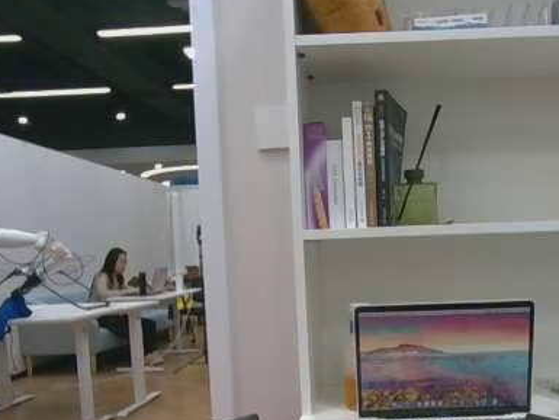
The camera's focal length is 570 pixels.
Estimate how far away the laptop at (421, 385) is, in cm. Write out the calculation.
Real size ≈ 29.8 cm
Edges: (357, 387), (531, 382)
Size in pixels = √((531 - 357)² + (387 - 382)²) = 174 px
Depth = focal length × real size / size in pixels = 570 × 29.8 / 174 = 97.6 cm
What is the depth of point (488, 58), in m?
1.116
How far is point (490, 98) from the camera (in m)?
1.244
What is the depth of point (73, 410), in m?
3.902
